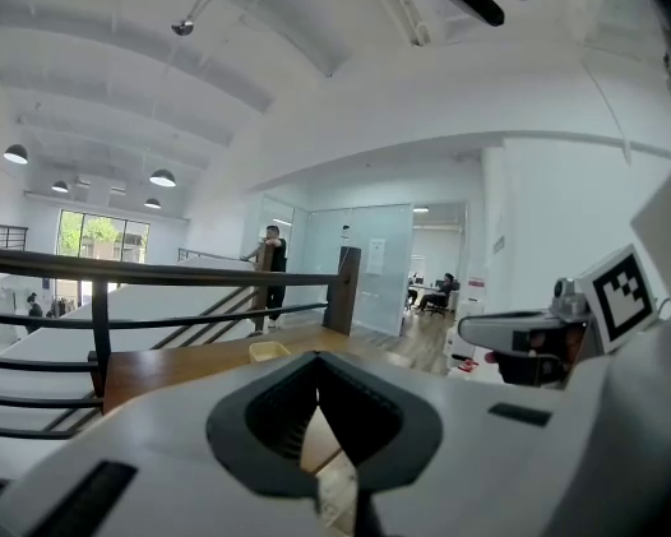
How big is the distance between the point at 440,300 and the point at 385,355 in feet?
16.357

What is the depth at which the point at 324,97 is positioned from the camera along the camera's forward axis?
1.906 metres

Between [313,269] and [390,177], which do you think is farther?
[313,269]

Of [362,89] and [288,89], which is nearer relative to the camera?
[362,89]

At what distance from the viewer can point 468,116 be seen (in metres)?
1.080

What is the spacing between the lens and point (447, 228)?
204.76 inches

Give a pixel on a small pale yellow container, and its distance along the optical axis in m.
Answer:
(268, 351), 0.654 m

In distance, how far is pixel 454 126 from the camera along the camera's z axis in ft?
3.786

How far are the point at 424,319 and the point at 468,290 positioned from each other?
265.8 centimetres

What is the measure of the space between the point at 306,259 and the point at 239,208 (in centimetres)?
194.7

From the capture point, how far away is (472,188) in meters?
2.651

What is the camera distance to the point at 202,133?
290.9 centimetres

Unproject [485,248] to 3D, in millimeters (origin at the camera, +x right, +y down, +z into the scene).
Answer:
(2138, -255, 2424)

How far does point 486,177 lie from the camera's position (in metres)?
2.288

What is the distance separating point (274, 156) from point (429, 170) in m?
2.584

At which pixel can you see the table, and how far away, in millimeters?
[163, 373], 391 millimeters

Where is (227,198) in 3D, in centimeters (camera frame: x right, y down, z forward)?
(-223.6, -146.0, 349.6)

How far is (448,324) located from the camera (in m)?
4.254

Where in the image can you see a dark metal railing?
(101,269)

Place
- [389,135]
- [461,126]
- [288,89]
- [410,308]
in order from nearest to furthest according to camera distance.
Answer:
[461,126] → [389,135] → [288,89] → [410,308]
